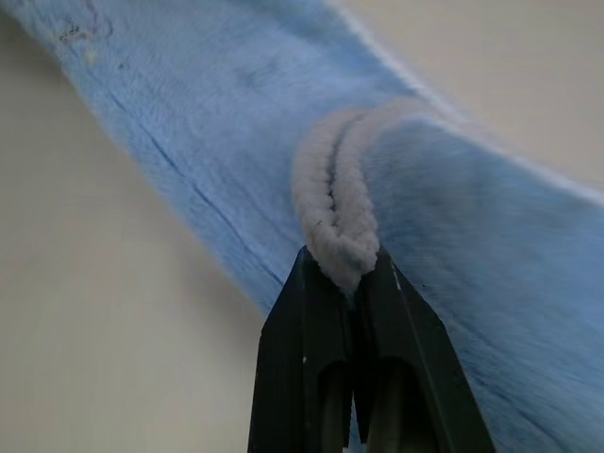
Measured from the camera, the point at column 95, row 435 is 10cm away.
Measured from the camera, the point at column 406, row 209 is 10cm away.
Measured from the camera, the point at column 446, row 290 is 9cm away.
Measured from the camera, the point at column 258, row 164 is 11cm away.
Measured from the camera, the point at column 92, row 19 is 13cm away.
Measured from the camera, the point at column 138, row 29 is 13cm away.
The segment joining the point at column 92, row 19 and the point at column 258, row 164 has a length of 8cm.
